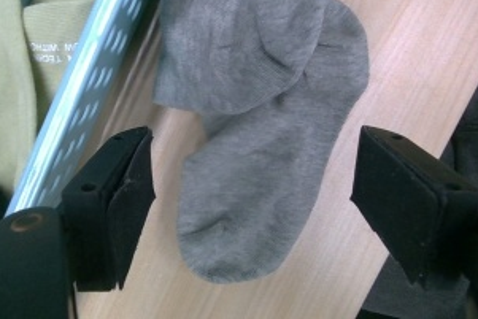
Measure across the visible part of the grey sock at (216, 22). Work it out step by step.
Real span ~ 6.5 cm
Edges: (160, 18), (320, 31)
Span in pixels = sqrt((320 - 160)**2 + (31 - 18)**2) = 161 px
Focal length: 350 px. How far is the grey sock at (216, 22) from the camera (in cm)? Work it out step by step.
Distance from the camera = focal length * real span / span in pixels = 350 * 6.5 / 161 = 14.1 cm
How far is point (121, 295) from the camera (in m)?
0.181
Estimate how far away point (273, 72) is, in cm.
14.5
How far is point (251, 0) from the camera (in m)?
0.137
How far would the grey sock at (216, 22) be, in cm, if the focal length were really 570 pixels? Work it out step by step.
Distance from the camera = focal length * real span / span in pixels = 570 * 6.5 / 161 = 23.0 cm
